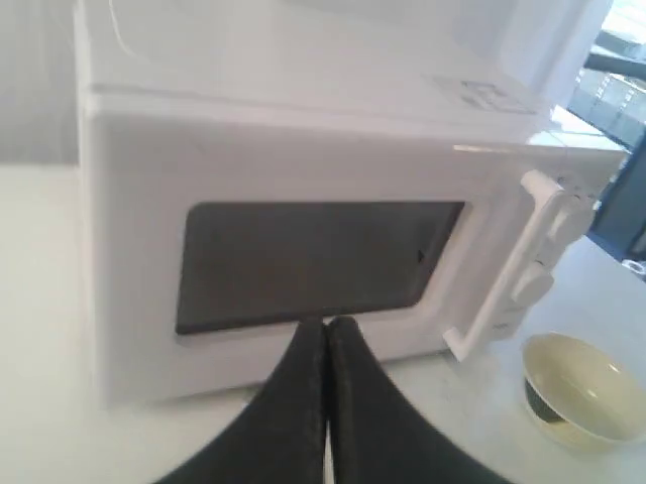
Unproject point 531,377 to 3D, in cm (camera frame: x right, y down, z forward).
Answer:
(20.4, 15.4, 48.8)

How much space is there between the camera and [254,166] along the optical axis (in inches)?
11.29

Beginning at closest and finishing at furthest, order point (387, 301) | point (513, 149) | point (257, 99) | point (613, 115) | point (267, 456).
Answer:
point (267, 456)
point (257, 99)
point (513, 149)
point (387, 301)
point (613, 115)

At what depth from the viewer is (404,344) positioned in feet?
1.603

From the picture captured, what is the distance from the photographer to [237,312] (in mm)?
379

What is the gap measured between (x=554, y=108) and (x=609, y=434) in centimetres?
31.8

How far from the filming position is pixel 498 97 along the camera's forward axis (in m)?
0.491

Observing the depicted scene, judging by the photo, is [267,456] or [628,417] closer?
[267,456]

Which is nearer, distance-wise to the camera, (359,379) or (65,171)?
(359,379)

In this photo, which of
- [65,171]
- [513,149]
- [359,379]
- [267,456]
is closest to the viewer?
[267,456]

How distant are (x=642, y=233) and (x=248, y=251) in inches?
111.31

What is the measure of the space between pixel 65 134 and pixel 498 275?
56.9 centimetres

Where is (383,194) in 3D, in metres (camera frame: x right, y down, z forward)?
(0.043, -0.018, 0.346)

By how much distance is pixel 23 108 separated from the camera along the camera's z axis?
63.0cm

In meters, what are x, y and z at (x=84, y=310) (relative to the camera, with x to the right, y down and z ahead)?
(-0.224, 0.086, 0.474)

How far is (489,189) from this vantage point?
38.6 centimetres

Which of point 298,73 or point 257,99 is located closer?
point 257,99

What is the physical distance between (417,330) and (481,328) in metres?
0.059

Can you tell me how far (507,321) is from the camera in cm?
50.6

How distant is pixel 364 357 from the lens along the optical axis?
0.310 feet

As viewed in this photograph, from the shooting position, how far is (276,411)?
0.077m

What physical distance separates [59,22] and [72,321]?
1.184 feet

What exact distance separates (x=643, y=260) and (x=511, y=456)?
2.774m
